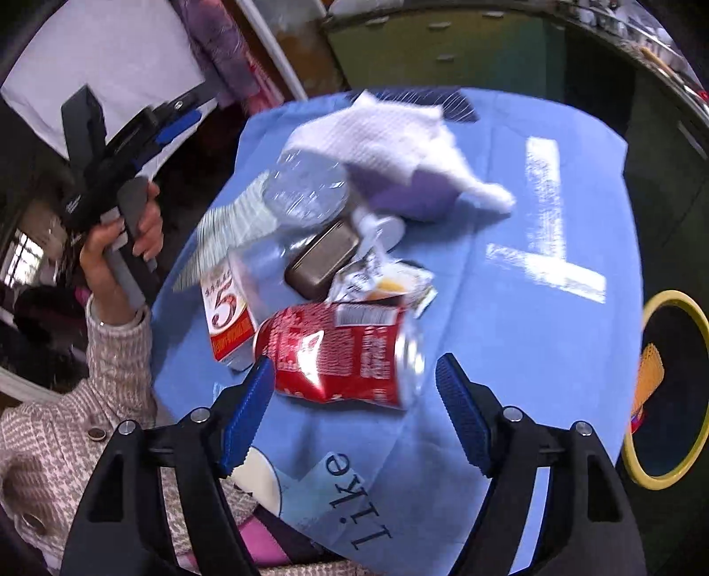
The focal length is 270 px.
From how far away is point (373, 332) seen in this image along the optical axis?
145 millimetres

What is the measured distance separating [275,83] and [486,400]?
138.6 cm

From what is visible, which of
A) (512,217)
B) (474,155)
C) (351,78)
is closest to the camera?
(512,217)

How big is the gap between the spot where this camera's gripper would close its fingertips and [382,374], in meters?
0.017

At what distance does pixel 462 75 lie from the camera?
1115mm

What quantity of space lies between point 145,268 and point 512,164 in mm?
388

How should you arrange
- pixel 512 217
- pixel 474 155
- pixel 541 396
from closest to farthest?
1. pixel 541 396
2. pixel 512 217
3. pixel 474 155

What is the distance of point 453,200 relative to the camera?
8.12 inches

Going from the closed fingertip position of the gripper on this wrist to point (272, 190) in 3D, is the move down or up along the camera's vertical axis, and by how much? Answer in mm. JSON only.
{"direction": "up", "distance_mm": 102}

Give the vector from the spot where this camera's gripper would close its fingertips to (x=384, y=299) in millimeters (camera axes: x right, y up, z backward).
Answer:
(19, 32, -32)

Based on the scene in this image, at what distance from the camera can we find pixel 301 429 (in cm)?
19.3

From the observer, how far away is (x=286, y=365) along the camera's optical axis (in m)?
0.160

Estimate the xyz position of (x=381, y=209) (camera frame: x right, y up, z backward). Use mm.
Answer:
(22, 63, -199)

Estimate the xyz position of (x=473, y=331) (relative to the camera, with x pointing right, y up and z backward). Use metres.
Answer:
(0.088, -0.028, -0.183)

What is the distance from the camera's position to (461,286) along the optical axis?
0.200 m

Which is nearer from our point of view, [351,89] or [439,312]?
[439,312]

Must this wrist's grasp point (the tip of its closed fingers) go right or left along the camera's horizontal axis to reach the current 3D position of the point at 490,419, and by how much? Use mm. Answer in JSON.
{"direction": "right", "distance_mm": 41}

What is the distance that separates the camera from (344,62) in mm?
1216

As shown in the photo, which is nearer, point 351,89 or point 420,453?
point 420,453

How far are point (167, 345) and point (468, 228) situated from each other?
1.215ft

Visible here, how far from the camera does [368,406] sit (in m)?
0.186

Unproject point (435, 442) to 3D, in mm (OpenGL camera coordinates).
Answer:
(57, -102, -159)

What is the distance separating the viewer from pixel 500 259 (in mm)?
197

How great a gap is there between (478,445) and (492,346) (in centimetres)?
12.3

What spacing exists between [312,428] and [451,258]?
17.5cm

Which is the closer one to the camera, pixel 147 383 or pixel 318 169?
pixel 318 169

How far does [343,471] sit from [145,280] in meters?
0.245
